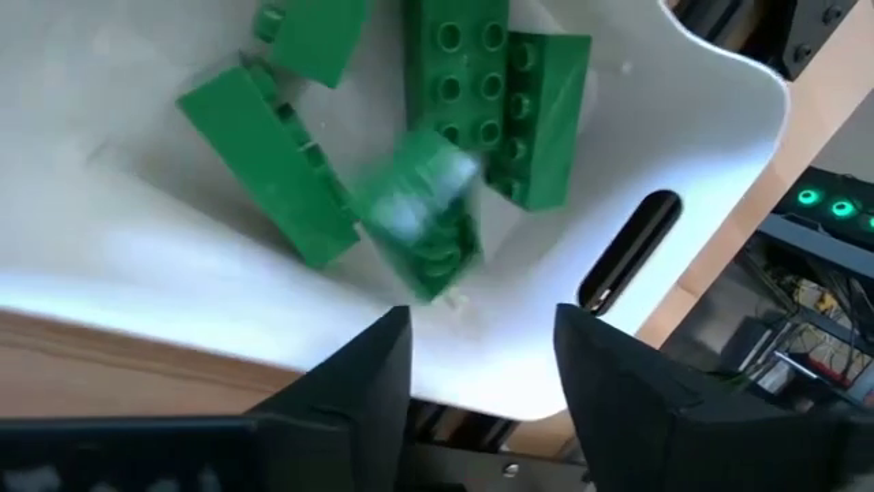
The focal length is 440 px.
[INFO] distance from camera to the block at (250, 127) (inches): 5
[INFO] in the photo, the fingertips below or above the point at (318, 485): above
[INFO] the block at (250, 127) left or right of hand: left
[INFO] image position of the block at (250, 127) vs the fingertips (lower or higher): higher
